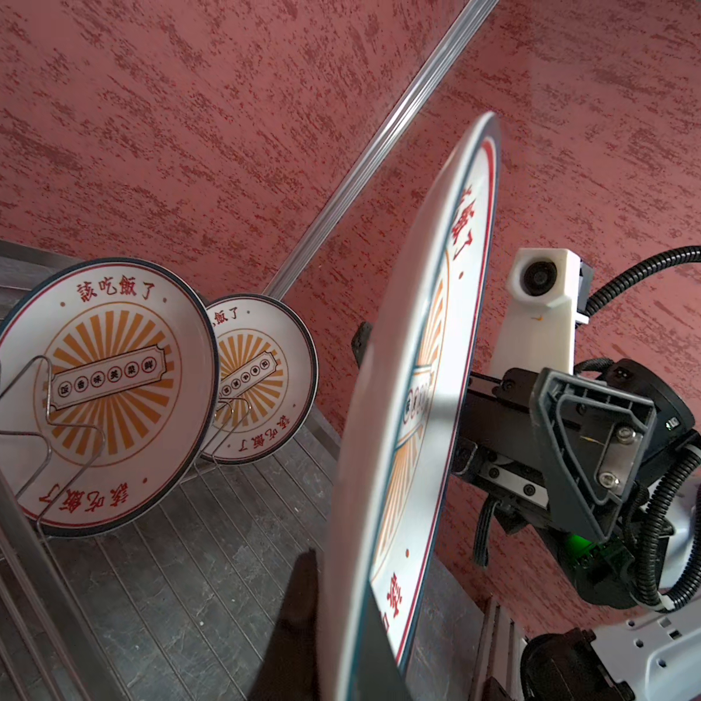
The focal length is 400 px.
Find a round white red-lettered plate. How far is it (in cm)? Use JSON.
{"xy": [111, 317], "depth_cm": 29.0}
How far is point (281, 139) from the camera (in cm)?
69.9
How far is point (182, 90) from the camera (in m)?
0.538
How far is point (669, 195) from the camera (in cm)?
64.5
